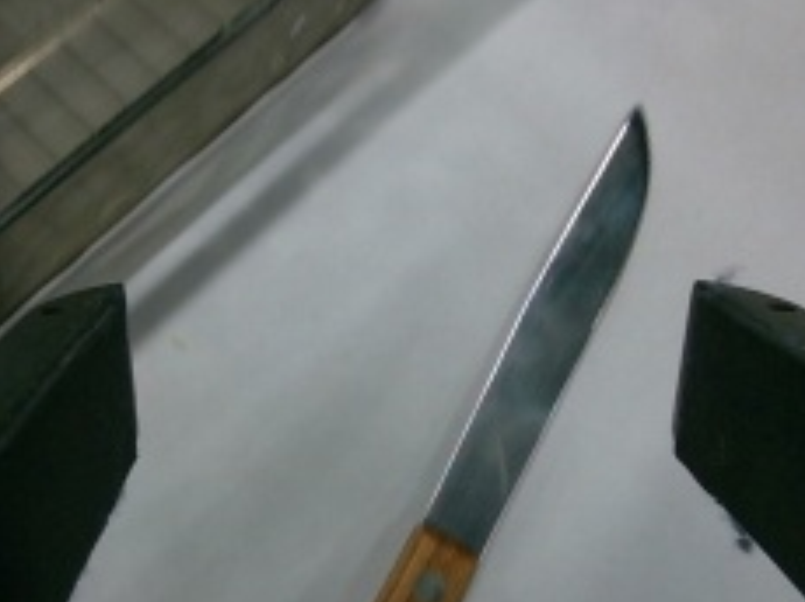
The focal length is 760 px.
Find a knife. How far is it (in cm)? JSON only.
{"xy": [544, 341], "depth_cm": 16.0}
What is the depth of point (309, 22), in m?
0.170
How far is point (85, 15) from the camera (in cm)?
11.4
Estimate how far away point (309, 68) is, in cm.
18.3
